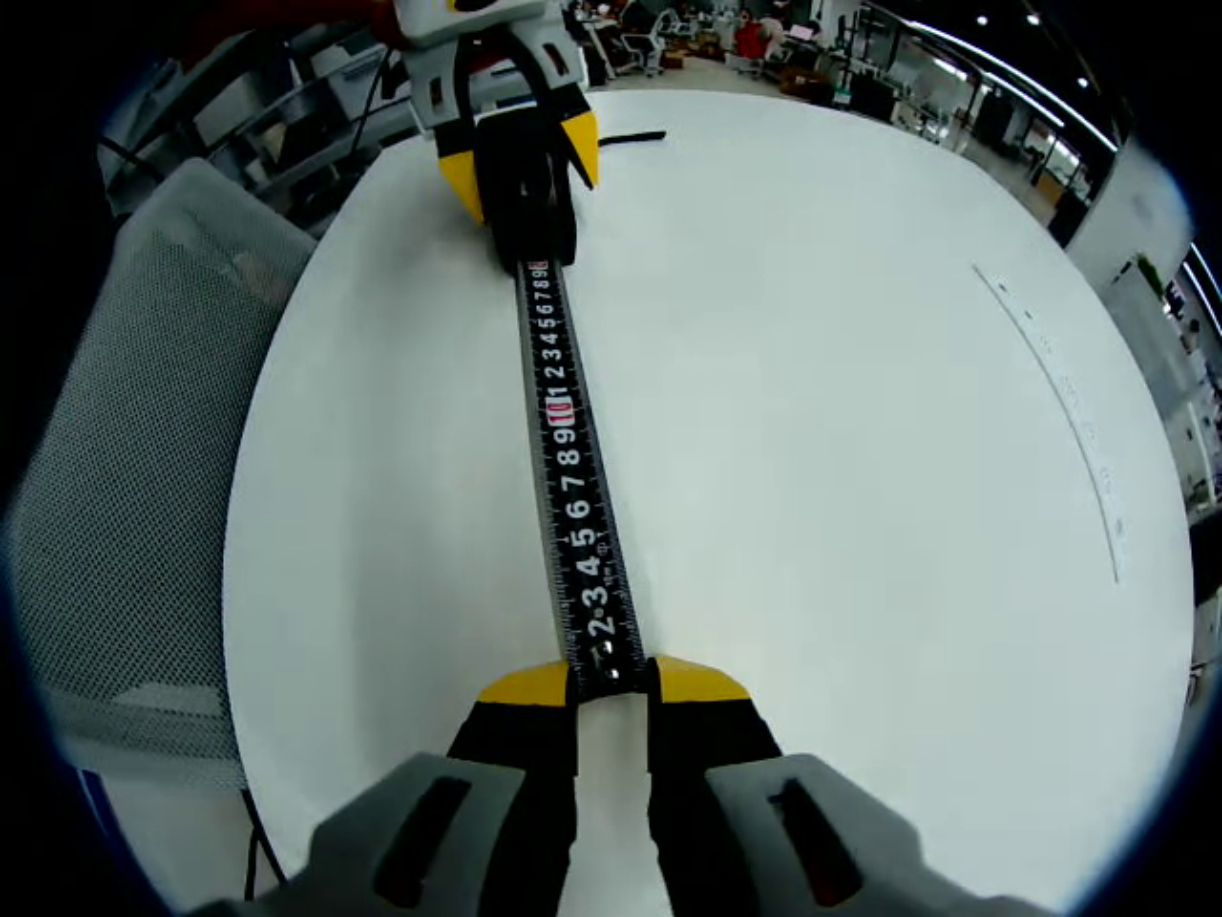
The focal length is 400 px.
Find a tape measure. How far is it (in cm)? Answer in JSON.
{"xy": [592, 597], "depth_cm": 12.2}
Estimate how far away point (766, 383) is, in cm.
16.4
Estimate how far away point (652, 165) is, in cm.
25.0
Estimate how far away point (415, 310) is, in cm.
19.4
